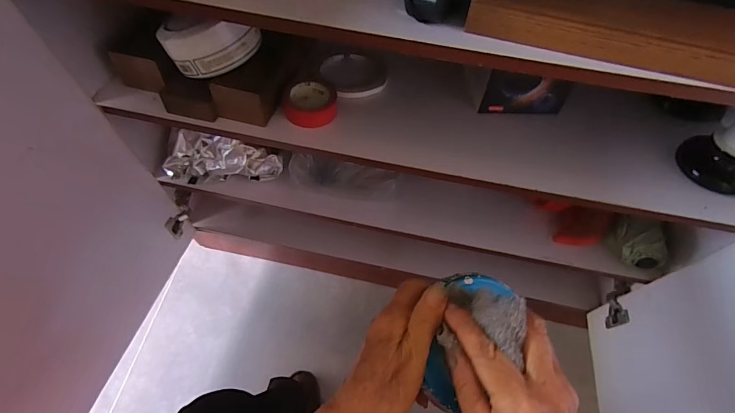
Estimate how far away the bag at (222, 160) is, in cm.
58.9
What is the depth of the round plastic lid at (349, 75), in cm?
52.6
